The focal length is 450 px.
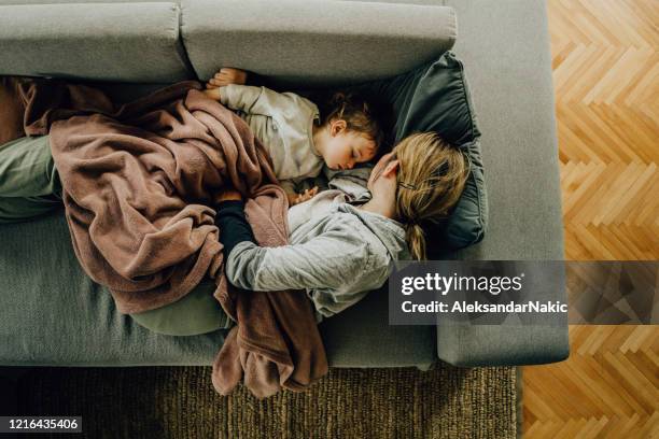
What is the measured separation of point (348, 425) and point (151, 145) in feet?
3.40

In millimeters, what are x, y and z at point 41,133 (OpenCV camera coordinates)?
(-693, -206, 1091)

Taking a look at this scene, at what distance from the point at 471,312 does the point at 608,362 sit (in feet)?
2.86

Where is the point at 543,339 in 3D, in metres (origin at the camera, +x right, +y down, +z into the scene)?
(0.50, 0.28, 1.06)

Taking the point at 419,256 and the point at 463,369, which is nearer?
the point at 419,256

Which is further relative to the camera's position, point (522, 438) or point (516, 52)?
point (522, 438)

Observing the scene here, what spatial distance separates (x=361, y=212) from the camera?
1.06 m

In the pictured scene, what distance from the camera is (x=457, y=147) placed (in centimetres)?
107

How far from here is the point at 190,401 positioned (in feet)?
4.66

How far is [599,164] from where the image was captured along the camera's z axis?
5.38ft

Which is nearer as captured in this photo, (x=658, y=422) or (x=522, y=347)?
(x=522, y=347)

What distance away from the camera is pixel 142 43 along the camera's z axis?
3.33ft

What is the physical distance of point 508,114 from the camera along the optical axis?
3.72 feet

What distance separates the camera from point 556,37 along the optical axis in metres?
1.65

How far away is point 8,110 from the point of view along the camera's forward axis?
1.11 m

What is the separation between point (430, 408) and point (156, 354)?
877 millimetres

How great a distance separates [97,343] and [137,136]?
1.70 feet

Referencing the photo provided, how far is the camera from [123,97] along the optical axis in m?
1.20

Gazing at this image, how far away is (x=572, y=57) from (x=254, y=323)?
1467mm

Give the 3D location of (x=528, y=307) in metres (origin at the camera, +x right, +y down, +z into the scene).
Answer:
(0.47, 0.21, 1.07)

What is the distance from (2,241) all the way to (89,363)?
1.20ft
